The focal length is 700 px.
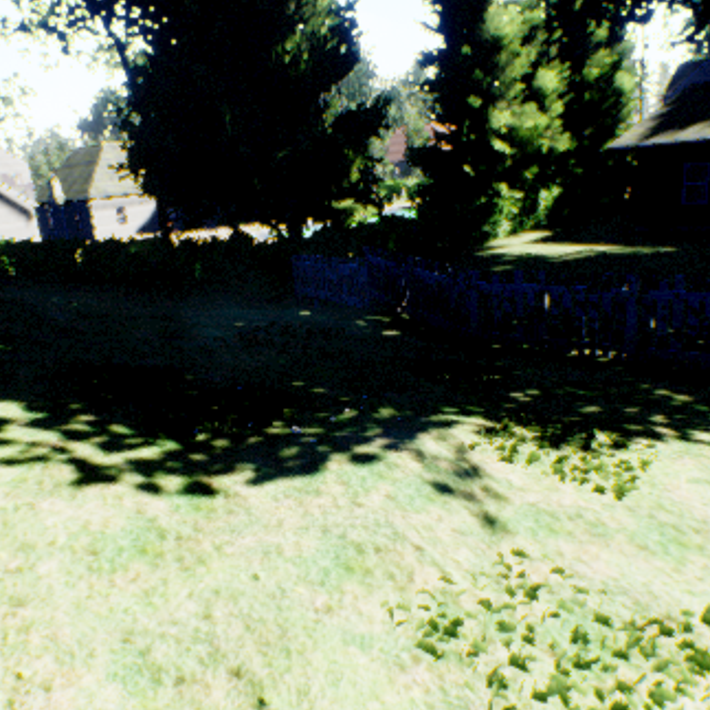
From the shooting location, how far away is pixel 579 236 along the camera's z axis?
31.9 metres

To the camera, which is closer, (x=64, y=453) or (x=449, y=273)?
(x=64, y=453)

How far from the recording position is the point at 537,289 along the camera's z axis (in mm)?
10832

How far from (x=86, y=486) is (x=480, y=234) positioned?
2798 cm

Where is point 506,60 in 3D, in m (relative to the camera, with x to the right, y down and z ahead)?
(6.81, -13.35, 33.37)

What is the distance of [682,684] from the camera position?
3.70 m

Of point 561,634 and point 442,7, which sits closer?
point 561,634

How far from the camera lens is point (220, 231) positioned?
54618 mm

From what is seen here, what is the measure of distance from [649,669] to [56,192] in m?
63.5

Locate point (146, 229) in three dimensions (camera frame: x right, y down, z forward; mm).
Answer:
(-18266, -10783, 60812)

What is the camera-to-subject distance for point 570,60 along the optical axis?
41151 millimetres

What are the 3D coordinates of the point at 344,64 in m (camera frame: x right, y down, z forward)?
(-0.60, -13.13, 32.85)

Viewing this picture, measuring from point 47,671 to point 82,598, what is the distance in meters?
0.64

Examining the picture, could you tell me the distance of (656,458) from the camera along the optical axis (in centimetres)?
653

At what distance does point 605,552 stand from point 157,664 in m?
3.08

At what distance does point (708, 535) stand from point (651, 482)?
0.89m

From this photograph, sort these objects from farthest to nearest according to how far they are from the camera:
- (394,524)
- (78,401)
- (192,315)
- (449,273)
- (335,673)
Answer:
(192,315) → (449,273) → (78,401) → (394,524) → (335,673)

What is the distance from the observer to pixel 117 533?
4.79 meters

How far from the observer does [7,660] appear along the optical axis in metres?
3.50

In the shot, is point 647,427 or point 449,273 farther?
point 449,273

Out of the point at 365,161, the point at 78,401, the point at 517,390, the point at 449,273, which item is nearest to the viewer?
the point at 78,401

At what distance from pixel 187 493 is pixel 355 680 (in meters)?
2.41

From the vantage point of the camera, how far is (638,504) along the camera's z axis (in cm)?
569
